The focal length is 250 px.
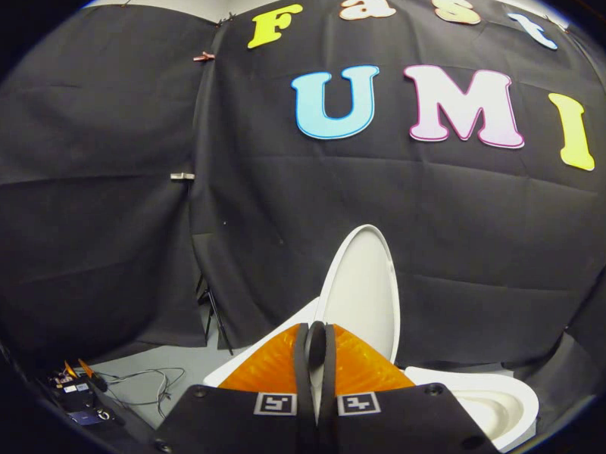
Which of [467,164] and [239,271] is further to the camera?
[239,271]

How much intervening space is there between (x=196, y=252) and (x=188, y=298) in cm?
26.3

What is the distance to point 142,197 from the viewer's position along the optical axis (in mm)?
857

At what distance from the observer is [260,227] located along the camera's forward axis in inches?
36.37

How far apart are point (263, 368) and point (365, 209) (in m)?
0.679

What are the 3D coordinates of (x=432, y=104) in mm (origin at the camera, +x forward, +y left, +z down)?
(574, -371, -419)

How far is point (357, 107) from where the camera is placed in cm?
68.1

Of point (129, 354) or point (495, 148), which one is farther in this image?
point (129, 354)

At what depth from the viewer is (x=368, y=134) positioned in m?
0.679

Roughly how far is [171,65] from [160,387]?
5.257 feet

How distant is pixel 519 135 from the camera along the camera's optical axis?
458 mm

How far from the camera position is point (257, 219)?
92.3 centimetres

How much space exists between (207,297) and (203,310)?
0.307 feet

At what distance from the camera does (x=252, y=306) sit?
1.069 m

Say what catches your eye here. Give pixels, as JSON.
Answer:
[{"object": "raised toilet lid", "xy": [362, 292]}, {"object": "toilet bowl", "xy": [495, 402]}]

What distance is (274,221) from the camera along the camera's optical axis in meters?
0.886

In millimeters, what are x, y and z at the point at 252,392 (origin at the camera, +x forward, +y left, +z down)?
(68, 19, 66)
